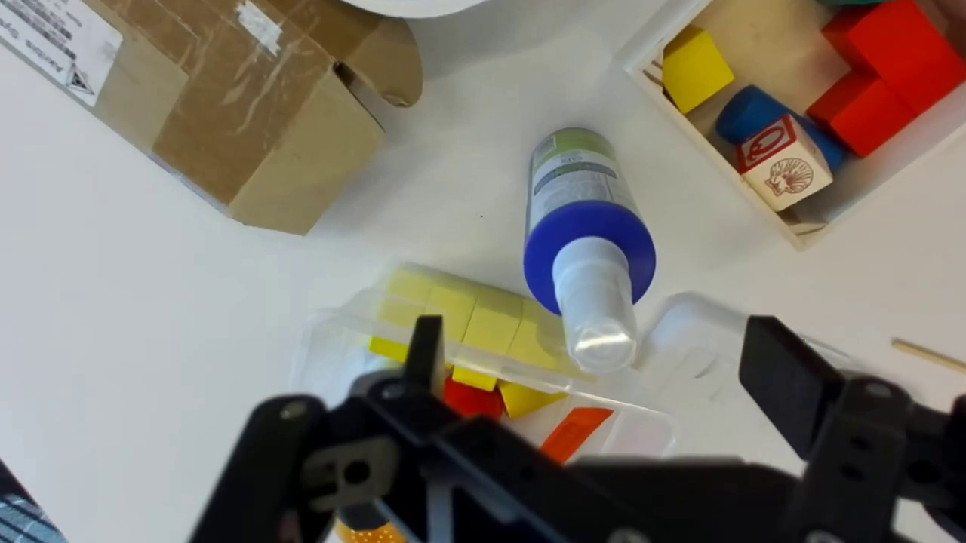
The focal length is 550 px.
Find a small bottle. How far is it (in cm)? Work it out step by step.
Position in the image: (589, 246)
Opposite edges: (524, 247), (655, 254)
Span in the image = sqrt((655 - 524)^2 + (254 - 247)^2) = 131 px
Real span: about 5.0 cm
Distance = focal length * real span / span in the image = 550 * 5.0 / 131 = 21.0 cm
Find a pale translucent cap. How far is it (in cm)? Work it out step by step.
Position in the image: (592, 277)
Opposite edges: (561, 309), (630, 299)
Span in the image = sqrt((630 - 561)^2 + (309 - 299)^2) = 70 px
Real span: about 2.4 cm
Distance = focal length * real span / span in the image = 550 * 2.4 / 70 = 18.9 cm
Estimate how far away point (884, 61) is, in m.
0.271
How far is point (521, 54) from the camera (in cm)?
31.4
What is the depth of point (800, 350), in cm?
13.3
